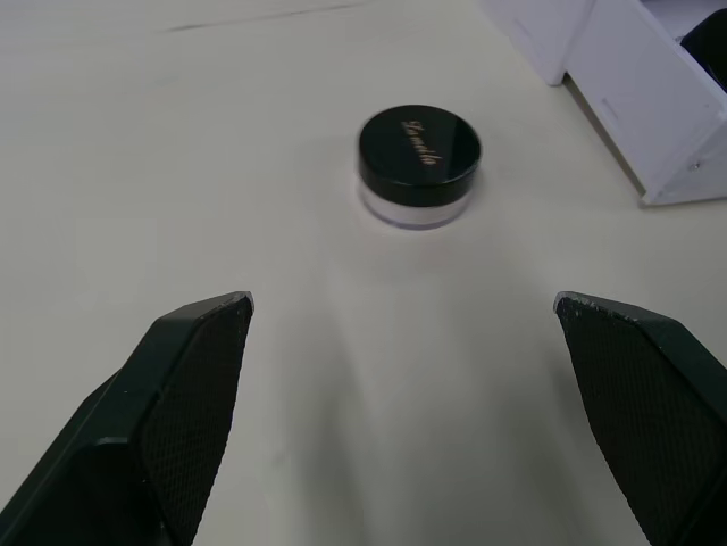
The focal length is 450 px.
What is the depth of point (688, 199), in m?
0.196
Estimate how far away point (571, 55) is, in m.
0.233
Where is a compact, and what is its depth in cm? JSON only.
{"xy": [420, 152], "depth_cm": 18.5}
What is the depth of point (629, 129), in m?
0.202
